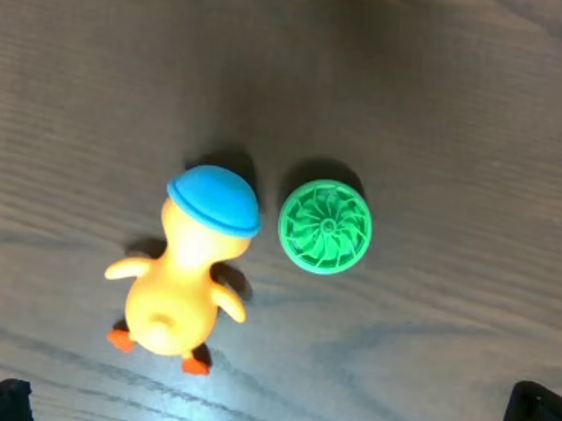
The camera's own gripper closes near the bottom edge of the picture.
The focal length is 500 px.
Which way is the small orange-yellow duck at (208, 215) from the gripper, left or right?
Left
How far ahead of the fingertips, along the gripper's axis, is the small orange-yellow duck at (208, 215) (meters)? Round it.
0.15 meters
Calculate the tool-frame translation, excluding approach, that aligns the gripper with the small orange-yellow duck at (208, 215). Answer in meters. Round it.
0.03 meters left, 0.03 meters down
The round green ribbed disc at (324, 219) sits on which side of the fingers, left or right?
Right
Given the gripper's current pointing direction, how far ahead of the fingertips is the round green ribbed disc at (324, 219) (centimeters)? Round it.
17 centimeters
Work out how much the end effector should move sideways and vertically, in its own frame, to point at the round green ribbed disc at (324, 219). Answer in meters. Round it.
0.03 meters right, 0.04 meters down
